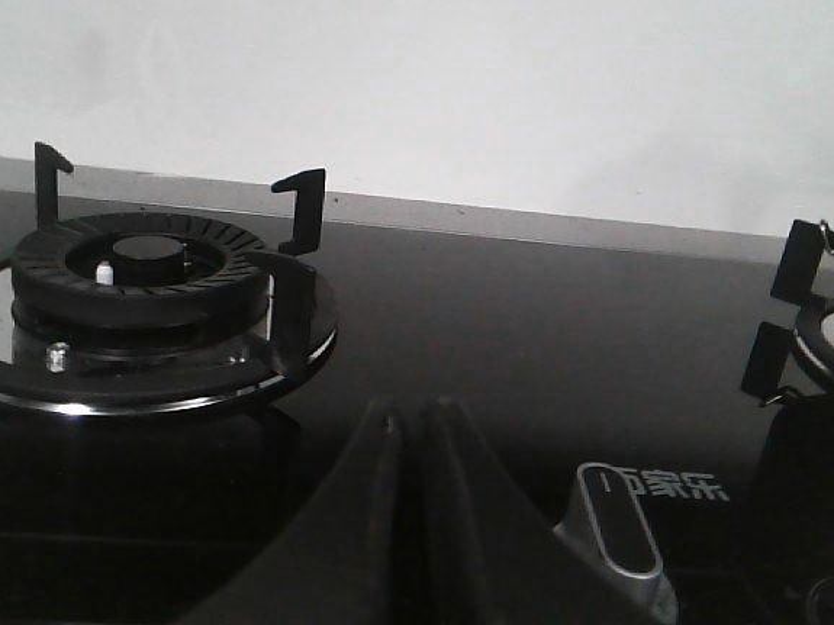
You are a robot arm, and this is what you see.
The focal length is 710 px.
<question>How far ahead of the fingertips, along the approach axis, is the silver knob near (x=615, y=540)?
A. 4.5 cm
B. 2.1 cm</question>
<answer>A</answer>
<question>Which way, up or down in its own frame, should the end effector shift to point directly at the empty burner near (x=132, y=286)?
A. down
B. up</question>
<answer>A</answer>
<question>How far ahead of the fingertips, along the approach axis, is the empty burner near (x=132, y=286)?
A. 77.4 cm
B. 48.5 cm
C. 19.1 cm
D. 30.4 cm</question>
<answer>C</answer>
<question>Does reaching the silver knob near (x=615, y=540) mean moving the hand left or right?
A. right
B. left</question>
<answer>A</answer>
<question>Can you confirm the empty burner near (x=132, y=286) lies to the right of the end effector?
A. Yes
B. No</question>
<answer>B</answer>
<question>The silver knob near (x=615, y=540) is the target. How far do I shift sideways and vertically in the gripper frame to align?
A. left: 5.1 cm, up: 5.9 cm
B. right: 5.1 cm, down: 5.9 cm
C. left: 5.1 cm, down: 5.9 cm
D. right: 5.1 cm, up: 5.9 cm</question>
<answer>B</answer>
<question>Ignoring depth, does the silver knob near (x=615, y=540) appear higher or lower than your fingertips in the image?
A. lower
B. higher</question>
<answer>A</answer>
